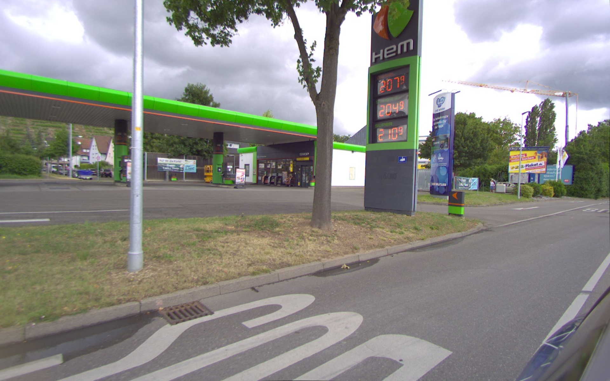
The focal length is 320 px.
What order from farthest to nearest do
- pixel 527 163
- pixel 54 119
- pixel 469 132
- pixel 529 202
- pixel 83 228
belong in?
pixel 527 163 > pixel 469 132 > pixel 529 202 > pixel 54 119 > pixel 83 228

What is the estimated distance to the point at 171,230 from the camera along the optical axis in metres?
6.50

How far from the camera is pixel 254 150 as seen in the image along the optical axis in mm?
37139

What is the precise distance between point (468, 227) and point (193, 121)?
741 inches

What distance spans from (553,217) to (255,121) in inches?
751

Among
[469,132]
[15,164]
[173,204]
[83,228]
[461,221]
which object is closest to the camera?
[83,228]

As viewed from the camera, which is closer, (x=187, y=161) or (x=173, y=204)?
(x=173, y=204)

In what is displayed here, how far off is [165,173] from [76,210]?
3309cm

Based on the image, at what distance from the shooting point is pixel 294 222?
8.15m

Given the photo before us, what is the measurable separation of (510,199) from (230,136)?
25.0 metres

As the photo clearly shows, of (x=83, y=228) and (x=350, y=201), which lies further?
(x=350, y=201)

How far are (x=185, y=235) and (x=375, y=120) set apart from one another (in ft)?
28.8

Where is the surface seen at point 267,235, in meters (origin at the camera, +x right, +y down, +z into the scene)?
(-0.74, 1.04, 7.00)

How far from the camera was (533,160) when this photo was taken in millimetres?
36534

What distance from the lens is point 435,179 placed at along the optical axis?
23.6 metres

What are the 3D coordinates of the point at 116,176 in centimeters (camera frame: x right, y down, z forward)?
(-1297, -69, 2214)

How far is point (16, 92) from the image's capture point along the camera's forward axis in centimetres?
1535

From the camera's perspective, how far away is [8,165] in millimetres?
40962

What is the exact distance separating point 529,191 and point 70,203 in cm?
3863

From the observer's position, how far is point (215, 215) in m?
8.78

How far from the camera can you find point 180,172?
137ft

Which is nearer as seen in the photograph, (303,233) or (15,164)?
(303,233)

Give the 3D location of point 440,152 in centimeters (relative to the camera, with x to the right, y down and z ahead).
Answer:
(1017, -237, 2290)
